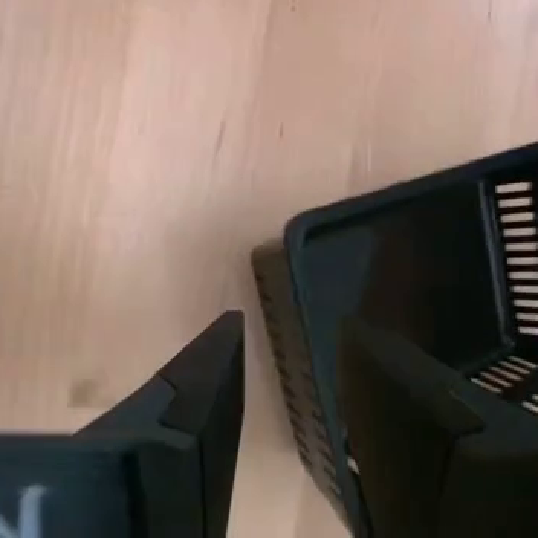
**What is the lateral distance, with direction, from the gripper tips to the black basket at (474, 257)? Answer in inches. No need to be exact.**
That's 4 in to the right.

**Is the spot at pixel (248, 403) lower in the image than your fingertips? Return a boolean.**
True.

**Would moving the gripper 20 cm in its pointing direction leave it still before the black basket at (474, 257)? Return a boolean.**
false

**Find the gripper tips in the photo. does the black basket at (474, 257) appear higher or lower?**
The black basket at (474, 257) is higher in the photo.

